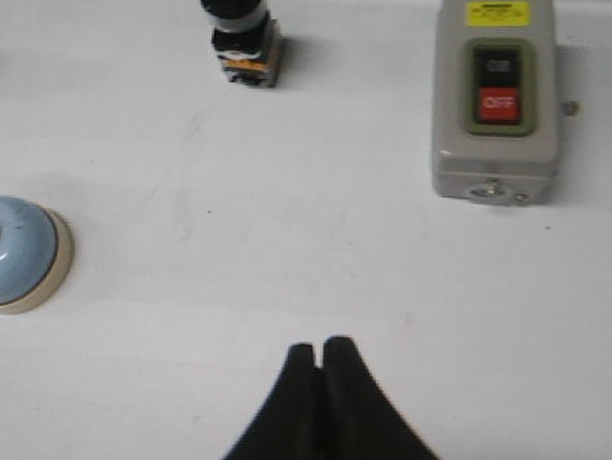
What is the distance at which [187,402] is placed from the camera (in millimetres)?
321

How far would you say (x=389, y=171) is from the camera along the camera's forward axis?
0.355 m

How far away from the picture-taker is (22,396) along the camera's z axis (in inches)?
13.01

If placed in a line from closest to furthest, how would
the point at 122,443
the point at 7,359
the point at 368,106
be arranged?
the point at 122,443, the point at 7,359, the point at 368,106

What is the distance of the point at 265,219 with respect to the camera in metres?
0.352

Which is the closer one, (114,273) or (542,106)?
(542,106)

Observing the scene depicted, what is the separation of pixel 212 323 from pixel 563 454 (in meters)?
0.180

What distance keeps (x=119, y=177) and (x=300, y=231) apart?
0.112 metres

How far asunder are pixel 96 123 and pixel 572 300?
11.25 inches

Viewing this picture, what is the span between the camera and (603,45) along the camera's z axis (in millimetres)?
367

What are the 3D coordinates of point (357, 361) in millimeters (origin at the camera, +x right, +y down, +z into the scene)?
(8, 21, 103)

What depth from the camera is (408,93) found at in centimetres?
37.1

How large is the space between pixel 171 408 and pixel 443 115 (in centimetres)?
19.8

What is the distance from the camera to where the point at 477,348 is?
12.40 inches

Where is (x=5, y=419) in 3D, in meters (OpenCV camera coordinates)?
(-0.151, 0.095, 0.327)

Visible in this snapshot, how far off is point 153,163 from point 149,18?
0.105m

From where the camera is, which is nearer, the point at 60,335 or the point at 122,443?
the point at 122,443

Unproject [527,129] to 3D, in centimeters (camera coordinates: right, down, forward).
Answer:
(10.4, -4.7, 29.6)

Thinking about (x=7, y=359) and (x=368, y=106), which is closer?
(x=7, y=359)

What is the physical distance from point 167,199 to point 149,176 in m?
0.019

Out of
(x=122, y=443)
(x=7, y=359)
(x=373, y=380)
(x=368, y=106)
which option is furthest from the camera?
(x=368, y=106)

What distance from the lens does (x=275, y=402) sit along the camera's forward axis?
0.296ft

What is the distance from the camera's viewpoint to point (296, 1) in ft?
1.322
